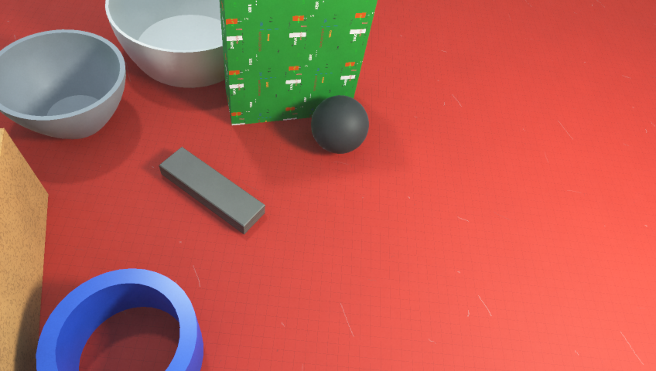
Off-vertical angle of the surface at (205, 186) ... 90 degrees
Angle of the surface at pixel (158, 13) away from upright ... 23 degrees
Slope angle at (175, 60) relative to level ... 84 degrees
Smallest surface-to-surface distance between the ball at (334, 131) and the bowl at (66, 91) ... 17.2 cm
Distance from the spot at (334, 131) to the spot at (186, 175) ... 13.9 cm
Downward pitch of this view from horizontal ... 55 degrees
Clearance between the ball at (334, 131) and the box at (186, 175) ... 8.3 cm
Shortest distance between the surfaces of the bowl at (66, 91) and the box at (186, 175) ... 6.3 cm
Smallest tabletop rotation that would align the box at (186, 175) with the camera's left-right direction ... 35 degrees
